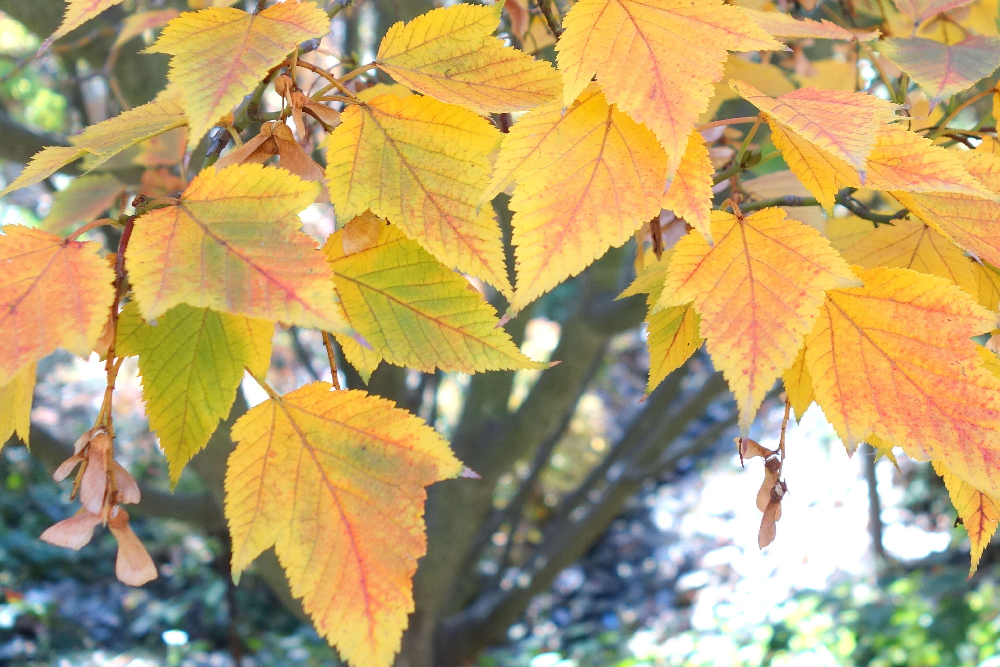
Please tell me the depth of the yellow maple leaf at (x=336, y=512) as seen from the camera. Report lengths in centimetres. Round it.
It's roughly 34cm from the lens.
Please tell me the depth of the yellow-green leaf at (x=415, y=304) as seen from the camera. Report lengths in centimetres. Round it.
It's roughly 36cm from the lens.
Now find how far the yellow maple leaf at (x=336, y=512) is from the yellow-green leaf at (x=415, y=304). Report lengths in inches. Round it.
Just about 2in.
